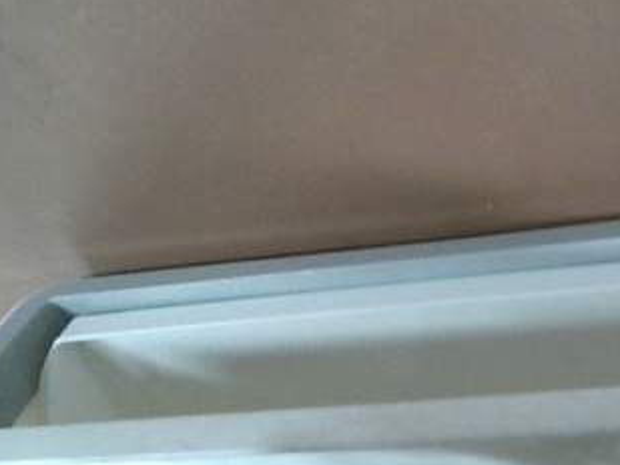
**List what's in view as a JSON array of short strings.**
["plain brown surface", "pale blue-grey object with a raised rim and long ridges"]

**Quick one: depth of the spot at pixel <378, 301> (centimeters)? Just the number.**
23.6

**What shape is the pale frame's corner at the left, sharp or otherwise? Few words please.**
rounded, not sharp

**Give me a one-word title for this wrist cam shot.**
Edge

